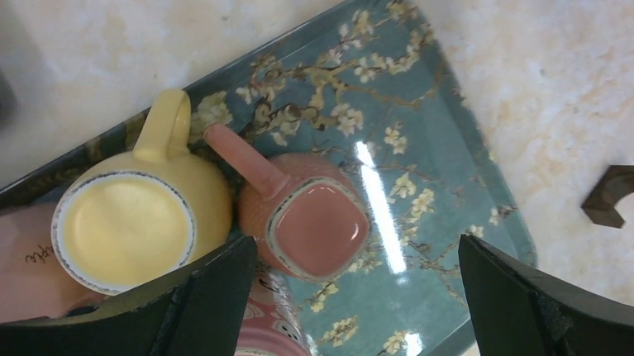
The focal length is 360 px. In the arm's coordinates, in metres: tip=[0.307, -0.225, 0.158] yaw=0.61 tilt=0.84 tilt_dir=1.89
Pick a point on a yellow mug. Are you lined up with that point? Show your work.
Yellow mug: at (142, 219)
Spot straight below the gripper: (337, 232)
Error right in the picture ≈ -0.087 m
Error up in the picture ≈ 0.010 m
Picture right, in the arm's axes = (cos(yaw), sin(yaw)) = (cos(0.61), sin(0.61)) = (0.820, 0.573)
Picture up, in the arm's axes = (-sin(yaw), cos(yaw)) = (-0.573, 0.820)
Move = error right × picture right + error up × picture up = -0.087 × (0.820, 0.573) + 0.010 × (-0.573, 0.820) = (-0.077, -0.042) m
Target = tip + move = (0.307, -0.225) + (-0.077, -0.042) = (0.230, -0.267) m
Distance to move = √((-0.077)² + (-0.042)²) = 0.088 m
Lined up (within 0.02 m)? 0.088 ≥ 0.02, so no
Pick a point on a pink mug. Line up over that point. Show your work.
Pink mug: at (302, 215)
Spot straight below the gripper: (337, 232)
Error right in the picture ≈ -0.017 m
Error up in the picture ≈ 0.009 m
Picture right, in the arm's axes = (cos(yaw), sin(yaw)) = (cos(0.61), sin(0.61)) = (0.820, 0.573)
Picture up, in the arm's axes = (-sin(yaw), cos(yaw)) = (-0.573, 0.820)
Move = error right × picture right + error up × picture up = -0.017 × (0.820, 0.573) + 0.009 × (-0.573, 0.820) = (-0.019, -0.002) m
Target = tip + move = (0.307, -0.225) + (-0.019, -0.002) = (0.288, -0.227) m
Distance to move = √((-0.019)² + (-0.002)²) = 0.019 m
Lined up before the move (within 0.02 m)? 0.019 < 0.02, so yes
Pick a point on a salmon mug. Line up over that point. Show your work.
Salmon mug: at (40, 291)
Spot straight below the gripper: (337, 232)
Error right in the picture ≈ -0.133 m
Error up in the picture ≈ -0.023 m
Picture right, in the arm's axes = (cos(yaw), sin(yaw)) = (cos(0.61), sin(0.61)) = (0.820, 0.573)
Picture up, in the arm's axes = (-sin(yaw), cos(yaw)) = (-0.573, 0.820)
Move = error right × picture right + error up × picture up = -0.133 × (0.820, 0.573) + (-0.023) × (-0.573, 0.820) = (-0.096, -0.095) m
Target = tip + move = (0.307, -0.225) + (-0.096, -0.095) = (0.211, -0.320) m
Distance to move = √((-0.096)² + (-0.095)²) = 0.135 m
Lined up before the move (within 0.02 m)? 0.135 ≥ 0.02, so no
